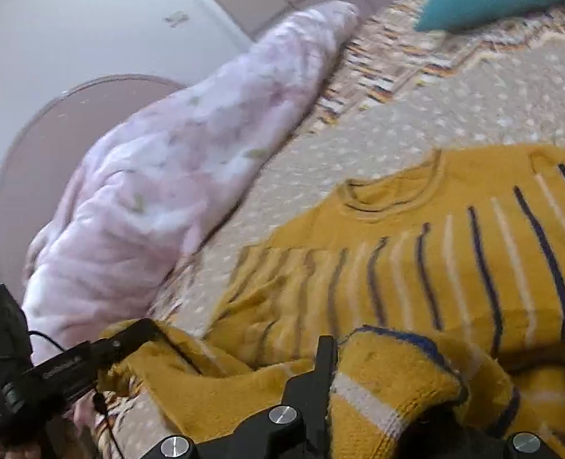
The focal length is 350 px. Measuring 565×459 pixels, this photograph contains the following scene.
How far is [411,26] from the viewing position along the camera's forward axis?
801mm

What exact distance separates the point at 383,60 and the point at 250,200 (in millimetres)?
468

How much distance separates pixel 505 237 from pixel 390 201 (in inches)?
6.84

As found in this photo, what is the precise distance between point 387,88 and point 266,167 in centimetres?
28.9

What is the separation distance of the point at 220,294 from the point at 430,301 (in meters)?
0.344

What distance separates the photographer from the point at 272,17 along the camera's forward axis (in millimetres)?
2017

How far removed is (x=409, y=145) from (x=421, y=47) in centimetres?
39.9

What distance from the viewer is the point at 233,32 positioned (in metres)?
2.121

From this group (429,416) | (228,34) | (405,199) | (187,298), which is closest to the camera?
(429,416)

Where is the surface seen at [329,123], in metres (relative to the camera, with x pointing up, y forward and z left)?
(0.211, 0.662, -0.087)

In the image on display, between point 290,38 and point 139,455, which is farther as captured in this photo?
point 290,38

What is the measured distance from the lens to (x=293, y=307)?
30.3cm

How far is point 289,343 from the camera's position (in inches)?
11.01

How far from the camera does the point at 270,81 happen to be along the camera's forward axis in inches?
30.01

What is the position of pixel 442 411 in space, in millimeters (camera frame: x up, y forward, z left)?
(-43, 68, -37)

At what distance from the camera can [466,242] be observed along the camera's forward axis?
0.646ft

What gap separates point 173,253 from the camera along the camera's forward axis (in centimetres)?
72.8

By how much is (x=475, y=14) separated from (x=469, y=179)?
17.99 inches

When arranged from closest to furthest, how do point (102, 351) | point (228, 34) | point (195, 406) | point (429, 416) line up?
point (429, 416) → point (195, 406) → point (102, 351) → point (228, 34)

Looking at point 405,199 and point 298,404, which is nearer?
point 298,404

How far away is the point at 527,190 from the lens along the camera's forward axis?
194 millimetres

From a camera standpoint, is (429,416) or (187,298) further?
(187,298)

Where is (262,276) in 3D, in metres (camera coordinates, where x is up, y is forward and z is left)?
(-0.052, 0.391, 0.023)
